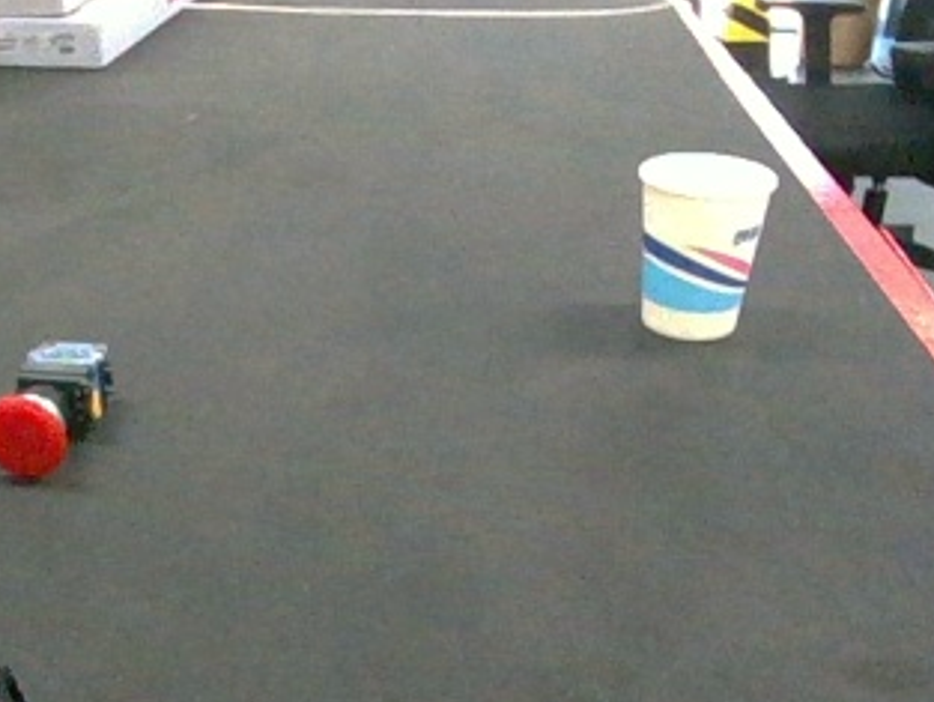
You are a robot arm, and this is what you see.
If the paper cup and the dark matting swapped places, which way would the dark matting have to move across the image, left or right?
Right
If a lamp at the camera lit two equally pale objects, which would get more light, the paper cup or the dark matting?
The dark matting
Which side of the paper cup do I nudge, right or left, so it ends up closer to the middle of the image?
Right
